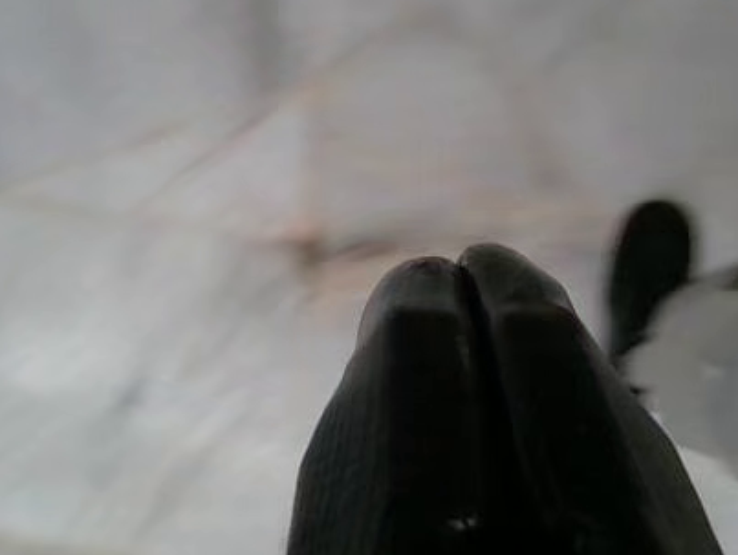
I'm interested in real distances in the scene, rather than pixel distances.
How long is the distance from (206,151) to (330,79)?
129 millimetres

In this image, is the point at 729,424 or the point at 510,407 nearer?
the point at 510,407

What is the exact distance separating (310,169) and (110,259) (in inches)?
7.97

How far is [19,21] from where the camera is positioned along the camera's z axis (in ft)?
2.534

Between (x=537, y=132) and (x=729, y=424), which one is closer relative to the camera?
(x=729, y=424)

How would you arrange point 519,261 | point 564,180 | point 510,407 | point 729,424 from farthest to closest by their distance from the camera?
point 564,180
point 729,424
point 519,261
point 510,407

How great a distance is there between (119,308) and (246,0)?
1.004ft

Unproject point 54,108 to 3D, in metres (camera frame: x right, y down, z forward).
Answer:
(-0.317, -0.170, 0.749)

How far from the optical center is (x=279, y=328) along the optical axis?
64.4 centimetres

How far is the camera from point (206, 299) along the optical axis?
2.148 ft

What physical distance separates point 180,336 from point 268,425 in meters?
0.109

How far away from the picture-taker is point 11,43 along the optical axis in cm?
77.3

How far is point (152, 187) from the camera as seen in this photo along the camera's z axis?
679 mm

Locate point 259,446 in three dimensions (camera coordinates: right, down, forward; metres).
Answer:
(-0.093, 0.143, 0.649)

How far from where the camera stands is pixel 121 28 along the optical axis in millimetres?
738

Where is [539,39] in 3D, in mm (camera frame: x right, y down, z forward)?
(147, -205, 622)

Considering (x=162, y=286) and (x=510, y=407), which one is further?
(x=162, y=286)

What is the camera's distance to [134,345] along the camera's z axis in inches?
26.24

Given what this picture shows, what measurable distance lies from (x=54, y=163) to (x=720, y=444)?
65.7cm

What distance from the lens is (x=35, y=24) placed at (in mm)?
769

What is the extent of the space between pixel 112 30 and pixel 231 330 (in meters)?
0.339

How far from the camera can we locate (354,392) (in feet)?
0.222

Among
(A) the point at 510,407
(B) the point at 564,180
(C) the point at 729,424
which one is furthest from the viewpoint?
(B) the point at 564,180
